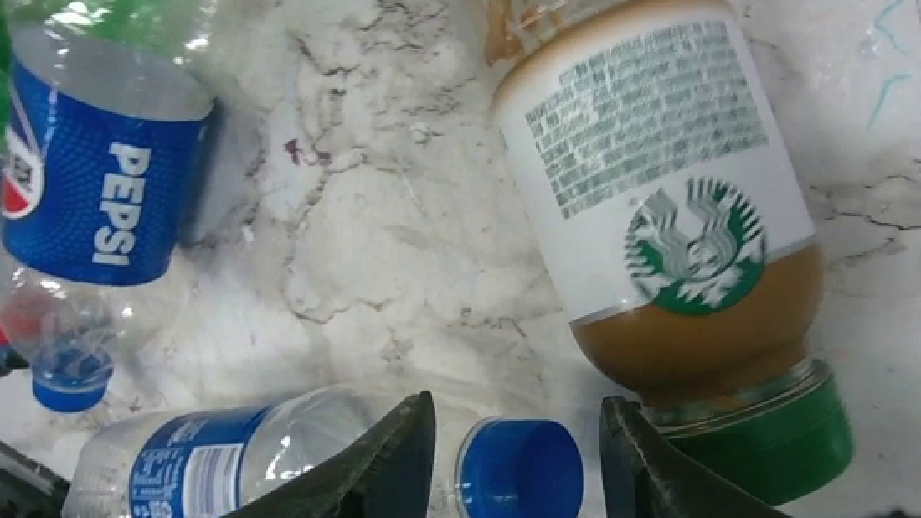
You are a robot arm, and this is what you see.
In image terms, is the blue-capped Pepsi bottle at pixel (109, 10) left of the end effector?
yes
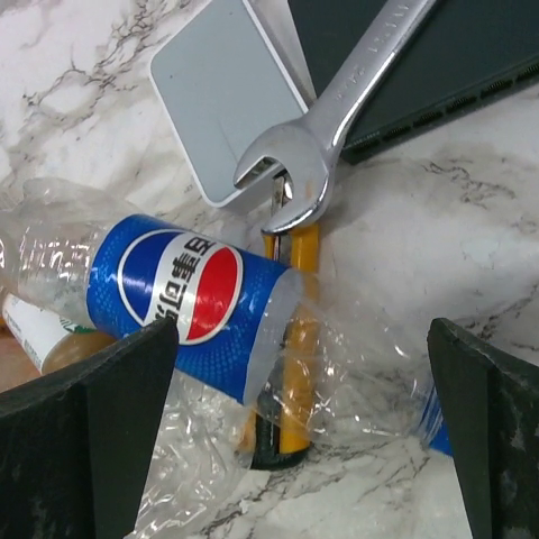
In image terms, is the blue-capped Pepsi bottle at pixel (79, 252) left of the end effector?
yes
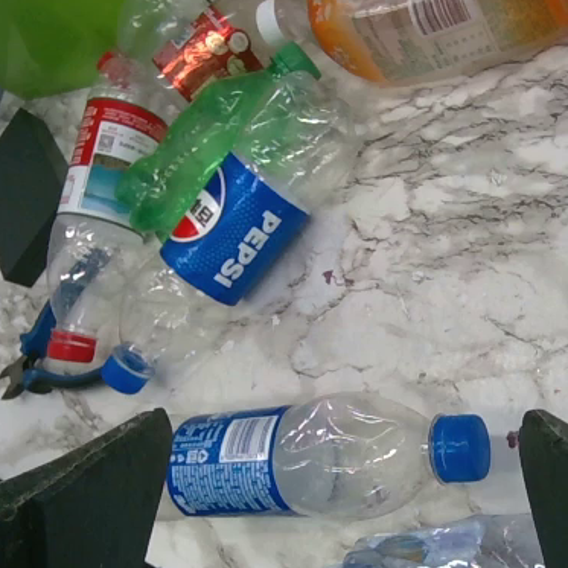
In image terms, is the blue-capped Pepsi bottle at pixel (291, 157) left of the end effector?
yes
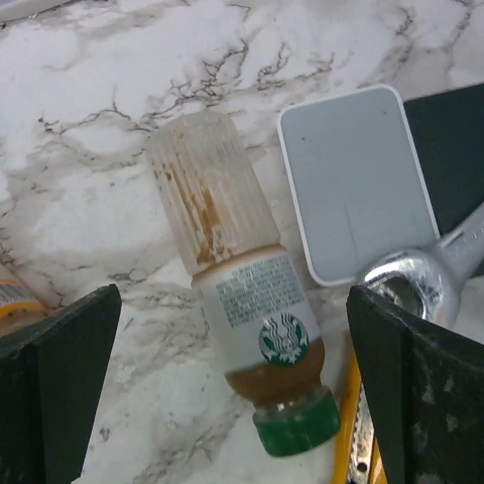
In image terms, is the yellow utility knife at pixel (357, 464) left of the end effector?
no
